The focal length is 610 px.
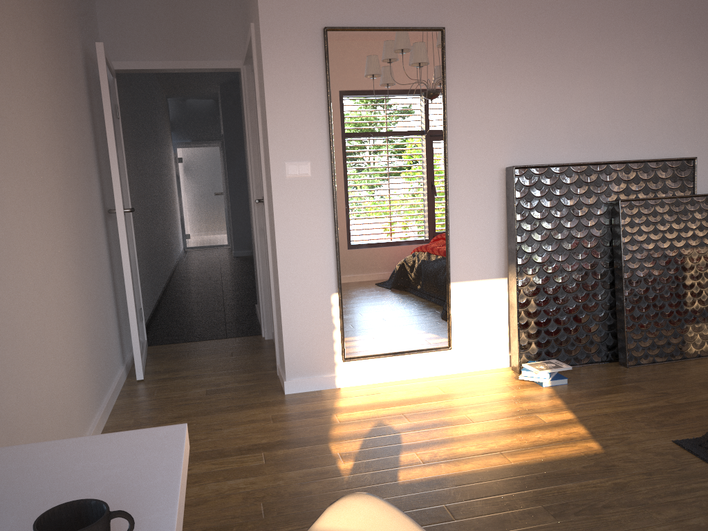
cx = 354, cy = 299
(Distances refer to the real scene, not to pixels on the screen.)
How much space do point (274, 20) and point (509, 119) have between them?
1.44 metres

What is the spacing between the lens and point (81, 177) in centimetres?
331

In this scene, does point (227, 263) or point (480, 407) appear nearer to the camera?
point (480, 407)

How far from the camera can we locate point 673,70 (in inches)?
149

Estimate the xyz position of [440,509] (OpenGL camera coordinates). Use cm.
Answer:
(32, -77, -225)

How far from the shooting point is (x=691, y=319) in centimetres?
382

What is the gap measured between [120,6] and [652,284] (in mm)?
4047

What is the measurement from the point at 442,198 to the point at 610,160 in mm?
1130

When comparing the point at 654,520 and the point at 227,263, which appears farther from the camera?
the point at 227,263

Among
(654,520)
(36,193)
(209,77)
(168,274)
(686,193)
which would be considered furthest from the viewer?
(209,77)

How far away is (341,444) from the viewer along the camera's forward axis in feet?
9.34

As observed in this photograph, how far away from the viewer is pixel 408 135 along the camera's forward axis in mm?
3469

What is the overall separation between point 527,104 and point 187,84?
7.94 metres

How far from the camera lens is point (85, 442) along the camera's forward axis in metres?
1.12

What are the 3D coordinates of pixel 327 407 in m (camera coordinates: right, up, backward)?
(-0.14, -0.59, -3.33)

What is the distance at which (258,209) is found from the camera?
4.68m

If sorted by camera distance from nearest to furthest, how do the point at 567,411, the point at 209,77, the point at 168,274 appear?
the point at 567,411 < the point at 168,274 < the point at 209,77

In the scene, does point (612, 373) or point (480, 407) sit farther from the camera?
point (612, 373)

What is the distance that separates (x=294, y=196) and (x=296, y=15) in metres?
0.94

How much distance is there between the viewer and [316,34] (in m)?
3.28

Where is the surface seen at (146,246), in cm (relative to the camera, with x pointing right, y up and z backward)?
(-203, 52, -600)

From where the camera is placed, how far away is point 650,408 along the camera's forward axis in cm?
308

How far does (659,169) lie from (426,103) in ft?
5.07
